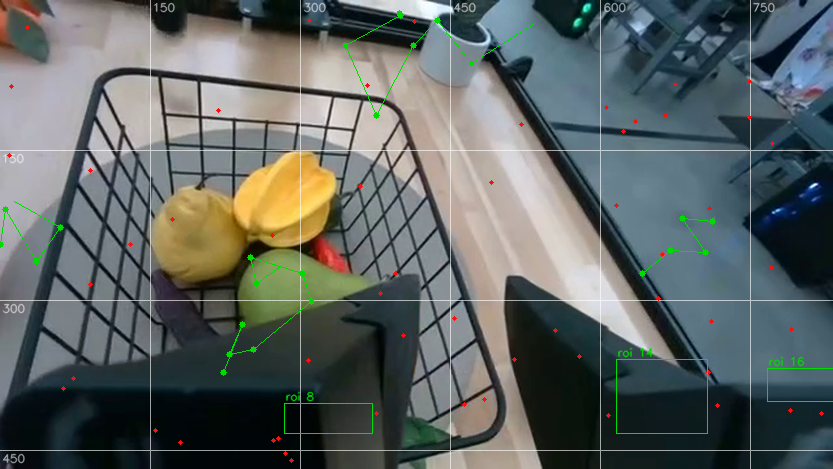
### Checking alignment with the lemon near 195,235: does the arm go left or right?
For the lemon near 195,235, it's left.

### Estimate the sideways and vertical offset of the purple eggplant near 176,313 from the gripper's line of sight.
You'd go 181 mm left and 102 mm down.

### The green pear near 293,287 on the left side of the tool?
Yep

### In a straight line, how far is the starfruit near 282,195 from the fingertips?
approx 253 mm

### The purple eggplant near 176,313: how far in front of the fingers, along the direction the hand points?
The purple eggplant near 176,313: 158 mm.

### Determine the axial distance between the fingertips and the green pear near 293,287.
153 mm in the pointing direction.

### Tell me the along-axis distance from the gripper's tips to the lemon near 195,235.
That'd be 180 mm.

